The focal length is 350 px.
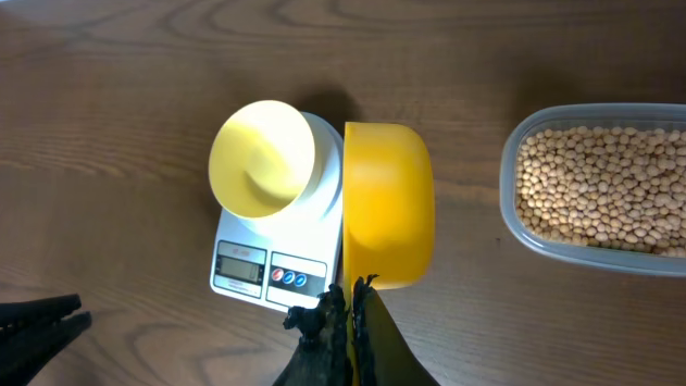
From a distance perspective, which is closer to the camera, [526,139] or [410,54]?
[526,139]

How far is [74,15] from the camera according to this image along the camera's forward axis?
0.631m

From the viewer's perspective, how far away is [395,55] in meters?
0.406

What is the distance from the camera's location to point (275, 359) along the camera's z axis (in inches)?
15.33

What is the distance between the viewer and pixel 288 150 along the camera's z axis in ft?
1.223

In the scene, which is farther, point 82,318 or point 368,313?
point 82,318

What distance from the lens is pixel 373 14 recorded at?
1.395 feet

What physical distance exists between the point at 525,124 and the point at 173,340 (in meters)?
0.459

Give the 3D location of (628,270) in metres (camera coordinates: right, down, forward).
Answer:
(0.198, 0.054, 0.245)

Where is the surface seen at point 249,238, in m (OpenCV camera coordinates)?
(-0.107, 0.052, 0.401)

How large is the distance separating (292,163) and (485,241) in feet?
0.682

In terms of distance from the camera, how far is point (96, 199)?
1.731 feet

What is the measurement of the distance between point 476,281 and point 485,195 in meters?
0.084

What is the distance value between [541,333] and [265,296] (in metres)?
0.273

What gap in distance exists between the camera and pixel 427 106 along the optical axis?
38.4 cm

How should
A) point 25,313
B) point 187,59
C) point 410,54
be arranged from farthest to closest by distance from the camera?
point 187,59
point 410,54
point 25,313

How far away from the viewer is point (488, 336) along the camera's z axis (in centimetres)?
32.6

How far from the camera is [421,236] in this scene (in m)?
0.107

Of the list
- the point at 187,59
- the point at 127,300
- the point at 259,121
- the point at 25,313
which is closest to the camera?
the point at 25,313

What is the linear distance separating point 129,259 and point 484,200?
0.464 meters

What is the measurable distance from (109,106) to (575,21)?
0.642m

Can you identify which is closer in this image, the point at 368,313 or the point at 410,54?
the point at 368,313

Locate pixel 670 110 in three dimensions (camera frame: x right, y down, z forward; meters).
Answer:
(0.235, -0.059, 0.253)
